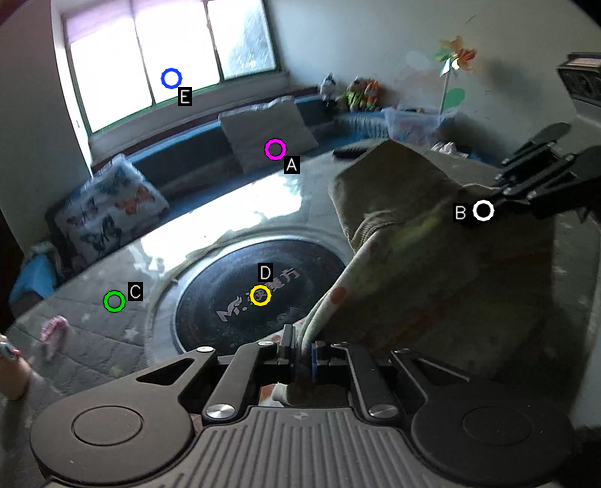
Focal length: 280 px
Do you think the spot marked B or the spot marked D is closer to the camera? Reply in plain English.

Pretty sure it's the spot marked B.

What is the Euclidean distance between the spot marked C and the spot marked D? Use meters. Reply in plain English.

Straight line: 0.25 m.

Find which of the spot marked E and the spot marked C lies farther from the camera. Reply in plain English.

The more distant is the spot marked E.

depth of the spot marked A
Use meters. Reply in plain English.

Roughly 1.82 m.

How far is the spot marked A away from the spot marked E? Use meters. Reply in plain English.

1.43 m or so.

